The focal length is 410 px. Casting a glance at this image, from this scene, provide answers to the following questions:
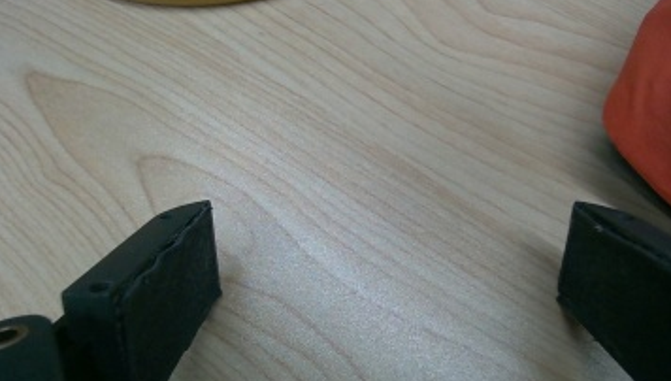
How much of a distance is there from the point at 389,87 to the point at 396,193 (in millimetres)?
38

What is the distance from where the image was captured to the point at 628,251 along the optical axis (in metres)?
0.065

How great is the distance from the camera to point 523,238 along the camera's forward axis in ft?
0.339

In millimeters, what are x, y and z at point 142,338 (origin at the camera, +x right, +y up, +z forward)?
(-29, -22, 62)

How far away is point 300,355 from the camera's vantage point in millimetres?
92

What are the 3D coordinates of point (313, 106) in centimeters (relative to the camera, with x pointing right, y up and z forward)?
(-0.7, 2.6, 12.7)

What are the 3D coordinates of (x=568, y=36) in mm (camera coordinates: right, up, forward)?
(81, 53, 138)

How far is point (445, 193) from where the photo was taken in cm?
11.1

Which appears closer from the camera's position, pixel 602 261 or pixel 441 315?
pixel 602 261

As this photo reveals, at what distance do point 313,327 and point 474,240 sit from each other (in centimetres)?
4.6

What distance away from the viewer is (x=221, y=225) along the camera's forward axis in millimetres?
109

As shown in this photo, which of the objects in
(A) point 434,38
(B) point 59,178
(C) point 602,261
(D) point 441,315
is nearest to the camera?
(C) point 602,261

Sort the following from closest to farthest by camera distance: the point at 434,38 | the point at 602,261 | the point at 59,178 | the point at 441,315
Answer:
the point at 602,261
the point at 441,315
the point at 59,178
the point at 434,38

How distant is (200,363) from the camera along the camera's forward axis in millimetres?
93

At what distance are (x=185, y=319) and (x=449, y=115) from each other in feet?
0.299

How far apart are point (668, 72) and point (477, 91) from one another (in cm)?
4.9

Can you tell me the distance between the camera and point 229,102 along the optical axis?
129mm

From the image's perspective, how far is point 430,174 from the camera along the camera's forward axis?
0.114 m

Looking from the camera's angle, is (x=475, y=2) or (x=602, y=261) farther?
(x=475, y=2)

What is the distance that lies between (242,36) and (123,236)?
0.078 m

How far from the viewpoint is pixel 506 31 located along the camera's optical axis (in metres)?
0.141

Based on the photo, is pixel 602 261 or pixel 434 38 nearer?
pixel 602 261

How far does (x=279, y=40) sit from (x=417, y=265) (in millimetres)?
90
